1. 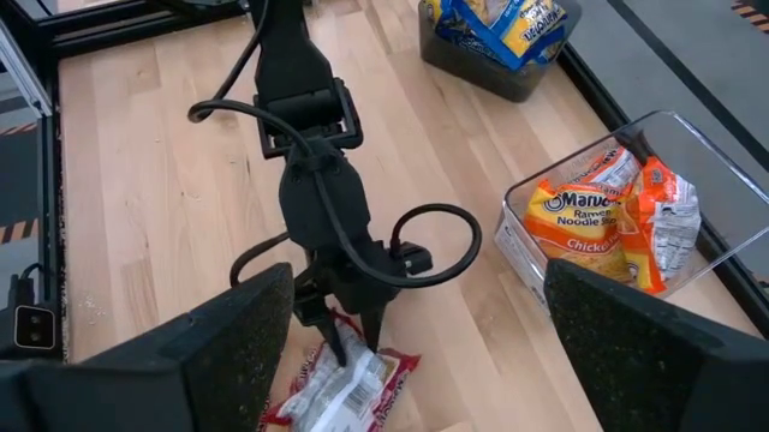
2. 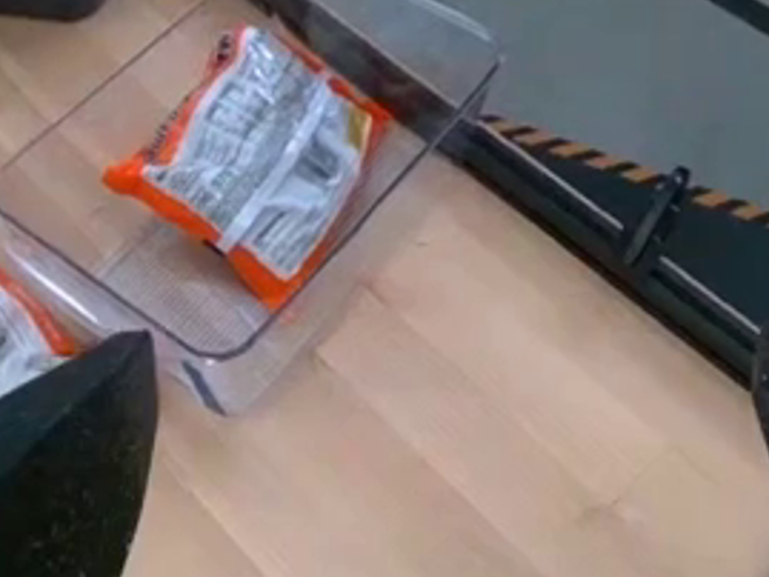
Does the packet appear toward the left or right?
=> left
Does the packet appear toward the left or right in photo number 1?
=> right
